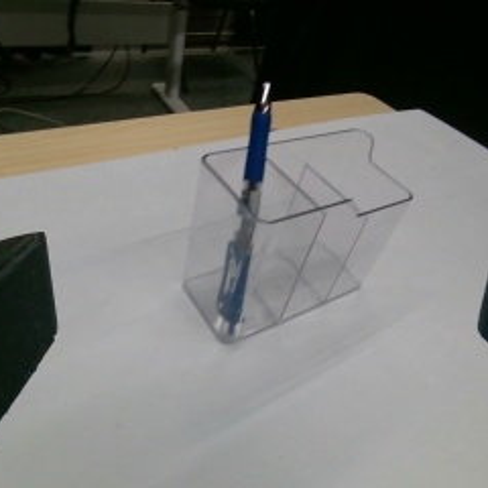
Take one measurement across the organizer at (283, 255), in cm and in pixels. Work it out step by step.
Real span: about 14.5 cm
Edge pixels: (185, 263), (389, 177)
Span in the image = sqrt((389 - 185)^2 + (263 - 177)^2) = 221 px
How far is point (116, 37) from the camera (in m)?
1.554
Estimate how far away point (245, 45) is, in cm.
243.6
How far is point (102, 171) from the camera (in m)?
0.374
